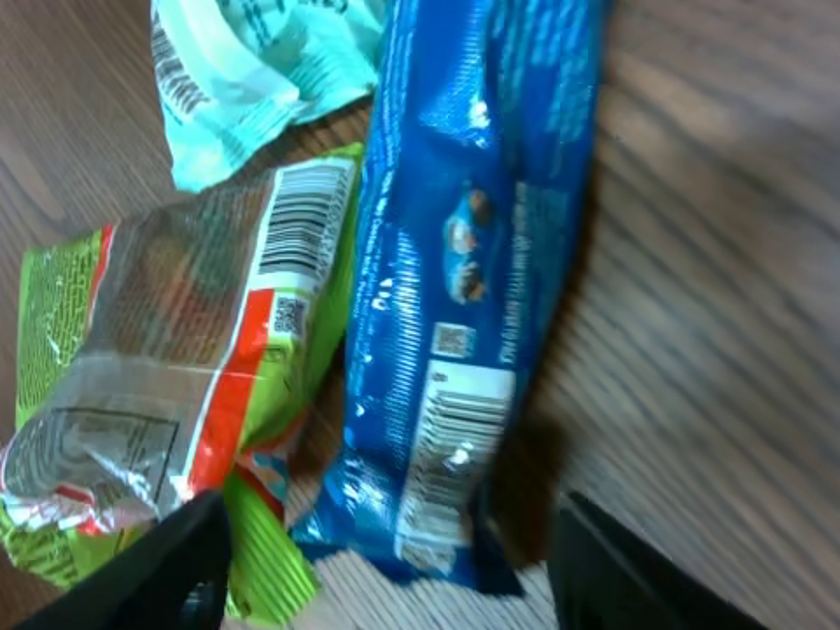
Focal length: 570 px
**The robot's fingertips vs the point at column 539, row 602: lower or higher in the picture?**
The robot's fingertips are higher in the picture.

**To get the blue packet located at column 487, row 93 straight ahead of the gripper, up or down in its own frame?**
Go up.

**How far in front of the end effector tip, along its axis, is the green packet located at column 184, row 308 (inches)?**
The green packet located at column 184, row 308: 2.3 inches.

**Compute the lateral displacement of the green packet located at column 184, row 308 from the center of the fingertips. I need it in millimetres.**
Just about 51 millimetres to the left.

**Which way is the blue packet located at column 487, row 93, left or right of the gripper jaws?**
The blue packet located at column 487, row 93? right.

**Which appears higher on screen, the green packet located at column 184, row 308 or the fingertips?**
In the image, the green packet located at column 184, row 308 appears higher than the fingertips.

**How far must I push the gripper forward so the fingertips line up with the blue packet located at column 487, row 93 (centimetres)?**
Something like 3.8 centimetres.

